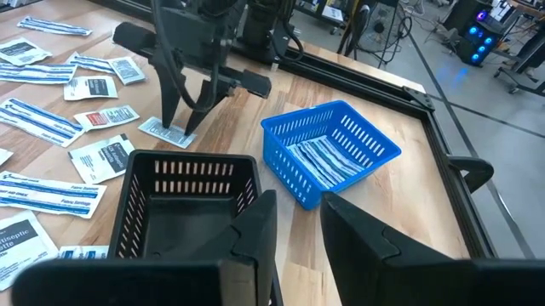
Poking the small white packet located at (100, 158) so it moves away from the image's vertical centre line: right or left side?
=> right
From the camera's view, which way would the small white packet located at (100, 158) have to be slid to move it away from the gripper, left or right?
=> left
